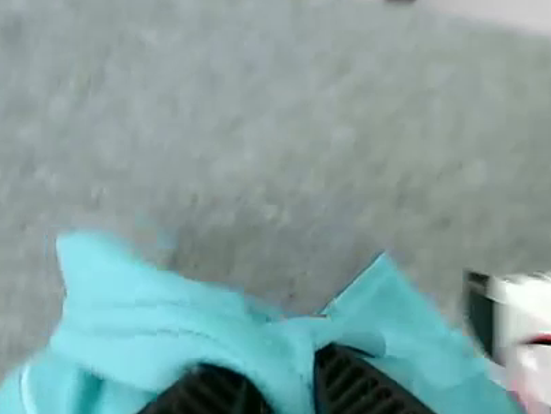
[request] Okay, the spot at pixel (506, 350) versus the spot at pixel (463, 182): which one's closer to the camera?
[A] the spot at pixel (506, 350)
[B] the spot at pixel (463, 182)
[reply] A
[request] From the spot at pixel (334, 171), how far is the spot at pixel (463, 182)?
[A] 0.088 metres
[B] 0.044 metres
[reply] A
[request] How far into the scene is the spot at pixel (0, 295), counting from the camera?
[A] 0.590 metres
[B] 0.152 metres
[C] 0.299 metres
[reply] C
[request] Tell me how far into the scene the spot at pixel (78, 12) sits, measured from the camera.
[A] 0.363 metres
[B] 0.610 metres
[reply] A
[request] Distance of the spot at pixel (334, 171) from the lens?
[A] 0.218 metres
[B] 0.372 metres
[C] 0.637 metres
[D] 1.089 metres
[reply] B
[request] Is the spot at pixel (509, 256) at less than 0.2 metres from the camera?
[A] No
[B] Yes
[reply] A
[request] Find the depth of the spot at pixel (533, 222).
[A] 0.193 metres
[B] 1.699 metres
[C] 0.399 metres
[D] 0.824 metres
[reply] C
